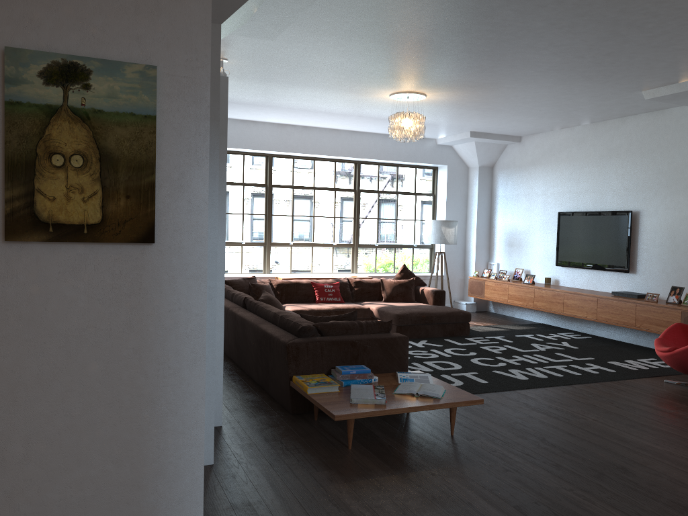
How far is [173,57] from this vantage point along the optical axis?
2061 millimetres

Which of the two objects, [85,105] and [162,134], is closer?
[85,105]

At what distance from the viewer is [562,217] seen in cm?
886

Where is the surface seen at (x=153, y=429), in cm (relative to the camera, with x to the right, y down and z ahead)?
(-67, 61, 211)

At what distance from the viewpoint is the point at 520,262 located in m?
9.83

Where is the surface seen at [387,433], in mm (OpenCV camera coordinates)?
(299, 1212, 4112)

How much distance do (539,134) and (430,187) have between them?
2.16 metres

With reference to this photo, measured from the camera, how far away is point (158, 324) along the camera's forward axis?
2094 millimetres

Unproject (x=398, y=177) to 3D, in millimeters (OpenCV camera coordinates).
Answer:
(954, -1428, 10509)

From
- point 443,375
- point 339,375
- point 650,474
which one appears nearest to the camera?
point 650,474

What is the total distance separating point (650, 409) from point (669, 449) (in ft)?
3.15

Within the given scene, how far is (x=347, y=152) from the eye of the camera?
970 centimetres

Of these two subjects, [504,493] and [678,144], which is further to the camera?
[678,144]

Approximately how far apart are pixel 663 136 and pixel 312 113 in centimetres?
455

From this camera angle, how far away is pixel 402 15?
4414 mm

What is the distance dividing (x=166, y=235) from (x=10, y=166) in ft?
1.71

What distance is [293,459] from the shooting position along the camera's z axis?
3.61 metres

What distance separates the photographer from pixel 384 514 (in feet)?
9.65

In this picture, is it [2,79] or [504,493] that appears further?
[504,493]

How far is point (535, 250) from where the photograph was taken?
374 inches

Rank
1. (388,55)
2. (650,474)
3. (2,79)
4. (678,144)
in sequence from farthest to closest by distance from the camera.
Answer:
(678,144), (388,55), (650,474), (2,79)

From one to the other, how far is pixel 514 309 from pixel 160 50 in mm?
8779

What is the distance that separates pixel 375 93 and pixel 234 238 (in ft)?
11.8
